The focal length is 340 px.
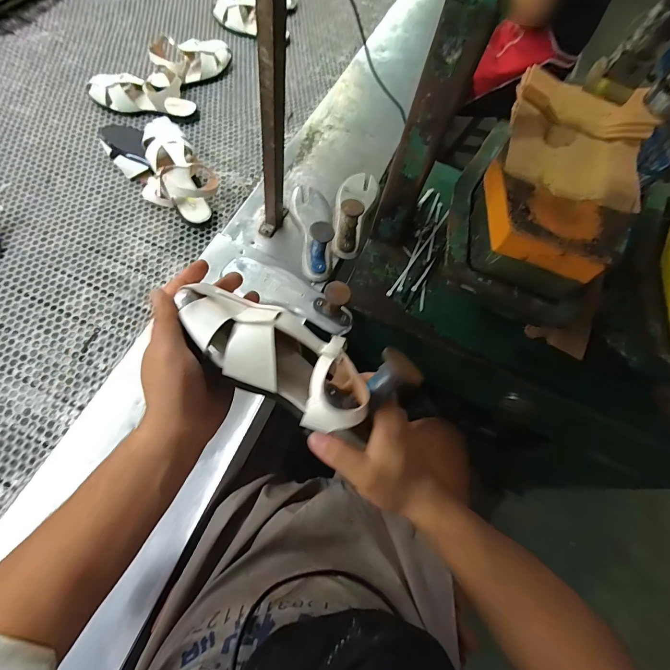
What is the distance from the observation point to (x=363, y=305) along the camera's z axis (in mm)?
677

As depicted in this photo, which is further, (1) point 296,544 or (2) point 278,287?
(2) point 278,287

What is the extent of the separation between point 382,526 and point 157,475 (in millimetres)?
381

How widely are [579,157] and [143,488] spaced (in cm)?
73.7

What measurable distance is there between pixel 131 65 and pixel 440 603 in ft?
4.675

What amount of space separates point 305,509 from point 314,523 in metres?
0.023

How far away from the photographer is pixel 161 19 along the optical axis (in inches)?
41.03

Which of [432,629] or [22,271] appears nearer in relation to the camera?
[432,629]

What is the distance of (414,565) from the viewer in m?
0.504

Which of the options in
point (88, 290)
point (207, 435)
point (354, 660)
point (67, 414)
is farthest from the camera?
point (88, 290)

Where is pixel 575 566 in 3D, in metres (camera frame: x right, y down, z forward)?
(0.831, 0.800, 1.174)

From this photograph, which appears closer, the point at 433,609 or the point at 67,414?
the point at 433,609

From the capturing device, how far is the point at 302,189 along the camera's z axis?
2.531 feet

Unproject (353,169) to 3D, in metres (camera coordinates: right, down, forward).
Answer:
(0.046, -0.415, 0.850)

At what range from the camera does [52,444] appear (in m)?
0.534

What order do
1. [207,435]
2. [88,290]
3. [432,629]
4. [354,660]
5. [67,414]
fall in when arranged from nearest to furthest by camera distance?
[354,660] < [207,435] < [432,629] < [67,414] < [88,290]

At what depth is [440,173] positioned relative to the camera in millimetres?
828

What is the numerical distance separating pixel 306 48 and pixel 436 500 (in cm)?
131.3

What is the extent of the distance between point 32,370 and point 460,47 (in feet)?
2.610

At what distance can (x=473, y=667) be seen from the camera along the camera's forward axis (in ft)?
1.609

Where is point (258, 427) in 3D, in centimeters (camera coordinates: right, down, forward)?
(-13.2, 15.9, 58.6)

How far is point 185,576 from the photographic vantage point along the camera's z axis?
0.457 metres

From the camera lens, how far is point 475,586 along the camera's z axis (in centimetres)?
32.0
